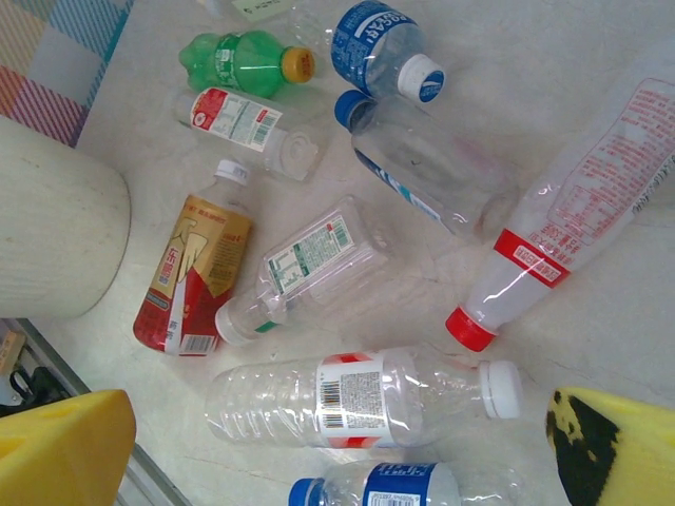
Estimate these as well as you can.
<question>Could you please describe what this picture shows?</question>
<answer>Several plastic bottles, mostly clear, lie scattered on a pale surface, with a white rounded object at the left and two yellow gripper fingers at the bottom corners.</answer>
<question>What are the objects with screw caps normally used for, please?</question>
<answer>Holding drinks or other liquids.</answer>
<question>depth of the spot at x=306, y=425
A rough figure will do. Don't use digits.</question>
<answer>twenty-seven centimetres</answer>
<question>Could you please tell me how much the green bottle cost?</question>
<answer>I can't tell its price from the photo.</answer>
